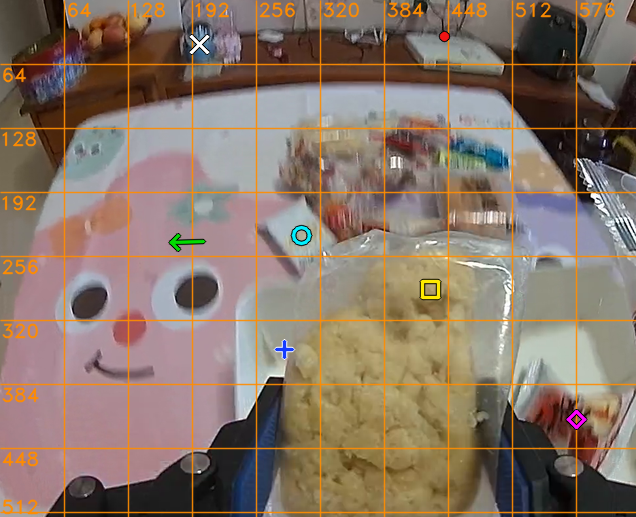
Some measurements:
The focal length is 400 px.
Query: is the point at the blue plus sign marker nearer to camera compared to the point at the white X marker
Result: Yep.
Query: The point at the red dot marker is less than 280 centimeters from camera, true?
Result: Yep.
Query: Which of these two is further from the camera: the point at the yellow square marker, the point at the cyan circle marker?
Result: The point at the cyan circle marker.
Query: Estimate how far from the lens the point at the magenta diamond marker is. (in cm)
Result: 20.8 centimeters.
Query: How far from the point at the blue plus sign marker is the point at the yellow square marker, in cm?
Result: 20.5 centimeters.
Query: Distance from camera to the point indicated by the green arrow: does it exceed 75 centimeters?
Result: Nope.
